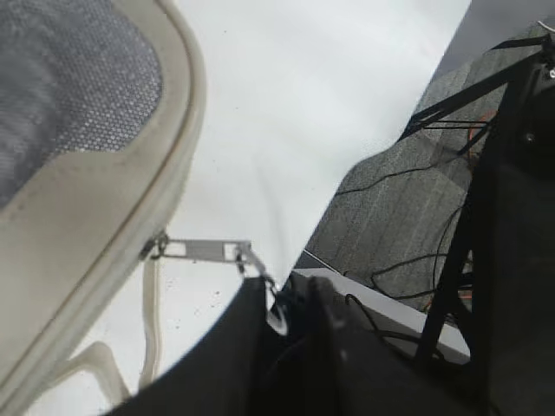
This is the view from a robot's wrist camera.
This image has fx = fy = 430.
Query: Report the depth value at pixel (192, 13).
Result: 28.9 centimetres.
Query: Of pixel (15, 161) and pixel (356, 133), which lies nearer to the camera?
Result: Pixel (15, 161).
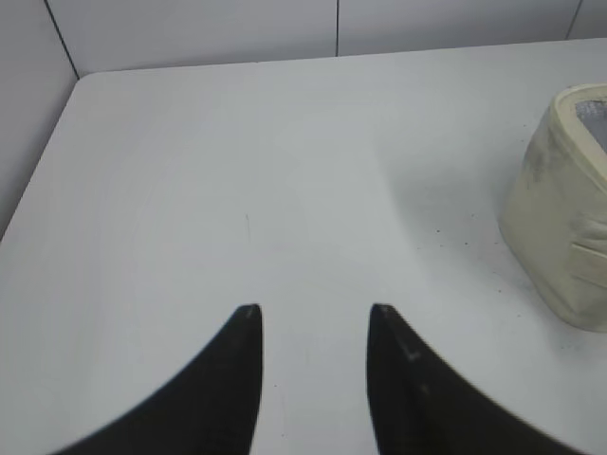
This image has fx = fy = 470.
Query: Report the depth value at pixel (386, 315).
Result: 10.8 centimetres.
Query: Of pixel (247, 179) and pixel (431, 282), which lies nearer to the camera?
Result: Pixel (431, 282).
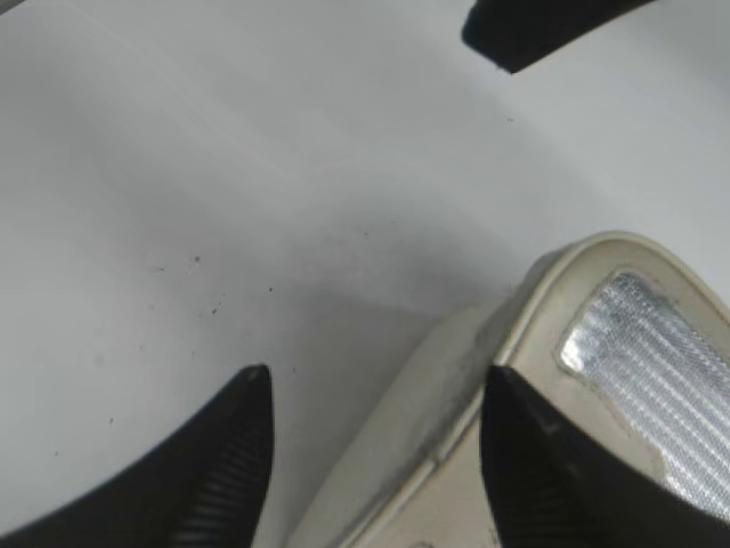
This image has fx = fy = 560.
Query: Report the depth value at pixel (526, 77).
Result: 38.8 centimetres.
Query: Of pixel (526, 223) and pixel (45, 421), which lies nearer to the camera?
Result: Pixel (45, 421).
